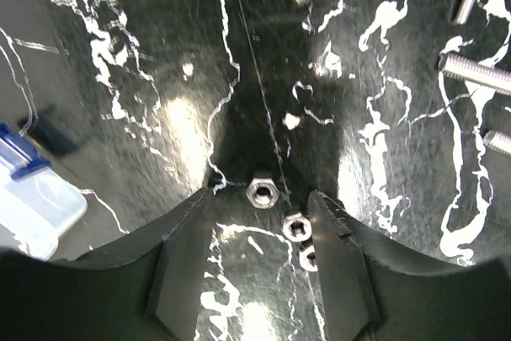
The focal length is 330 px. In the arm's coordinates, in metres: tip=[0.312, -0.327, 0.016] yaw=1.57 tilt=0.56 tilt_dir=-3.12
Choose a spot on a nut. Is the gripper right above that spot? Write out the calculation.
Nut: pixel (263, 194)
Where the gripper would land: (261, 195)
Offset right in the image ≈ 0.001 m
Offset up in the image ≈ 0.001 m
Image right, in the arm's axes = (cos(yaw), sin(yaw)) = (cos(1.57), sin(1.57)) = (0.001, 1.000)
Image up, in the arm's axes = (-sin(yaw), cos(yaw)) = (-1.000, 0.001)
Move = offset right × image right + offset up × image up = 0.001 × (0.001, 1.000) + 0.001 × (-1.000, 0.001) = (-0.001, 0.001) m
Goal = tip + move = (0.312, -0.327) + (-0.001, 0.001) = (0.311, -0.326) m
Distance to move = √((-0.001)² + 0.001²) = 0.001 m
Lined up (within 0.02 m)? 0.001 < 0.02, so yes
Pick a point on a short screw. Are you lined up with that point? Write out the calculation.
Short screw: pixel (498, 141)
Where the gripper would land: (261, 195)
Offset right in the image ≈ 0.100 m
Offset up in the image ≈ 0.030 m
Image right, in the arm's axes = (cos(yaw), sin(yaw)) = (cos(1.57), sin(1.57)) = (0.001, 1.000)
Image up, in the arm's axes = (-sin(yaw), cos(yaw)) = (-1.000, 0.001)
Move = offset right × image right + offset up × image up = 0.100 × (0.001, 1.000) + 0.030 × (-1.000, 0.001) = (-0.030, 0.100) m
Goal = tip + move = (0.312, -0.327) + (-0.030, 0.100) = (0.282, -0.227) m
Distance to move = √((-0.030)² + 0.100²) = 0.104 m
Lined up (within 0.02 m)? 0.104 ≥ 0.02, so no
